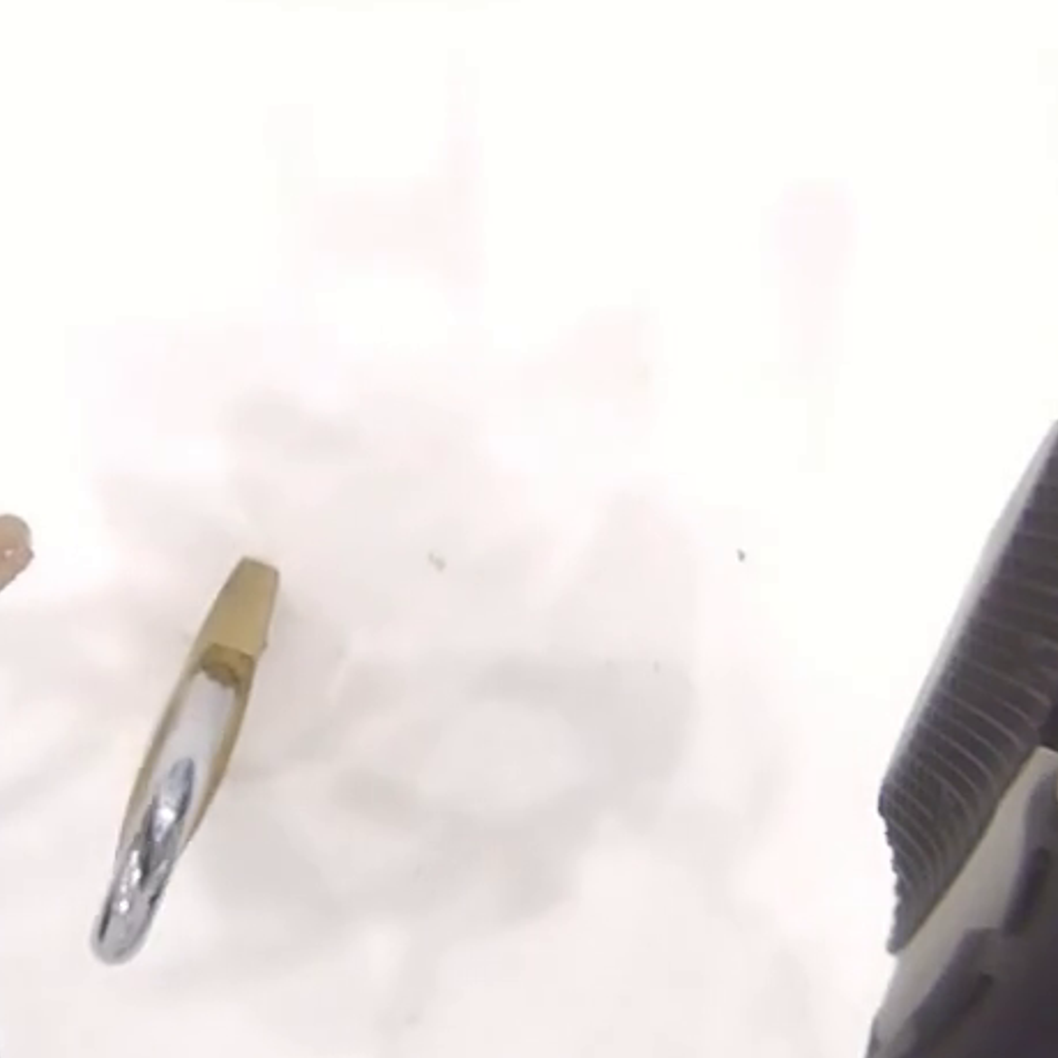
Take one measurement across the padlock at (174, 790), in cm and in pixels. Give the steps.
Physical size ≈ 6.6 cm
Endpoints: (107, 963), (263, 564)
Size in the image = √((263 - 107)² + (963 - 564)²) = 428 px
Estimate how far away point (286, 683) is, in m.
0.197
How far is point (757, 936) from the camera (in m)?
0.214
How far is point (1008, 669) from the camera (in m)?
0.090
